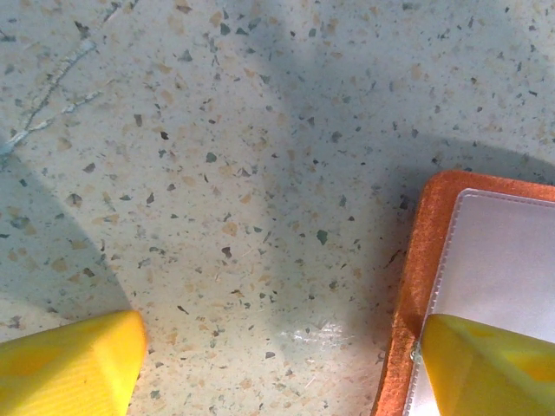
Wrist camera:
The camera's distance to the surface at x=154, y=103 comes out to 8.5 centimeters.
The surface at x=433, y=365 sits 8.8 centimeters from the camera.
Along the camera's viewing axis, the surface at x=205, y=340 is 9.9 centimeters out.
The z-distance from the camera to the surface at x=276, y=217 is 9.6 centimeters.
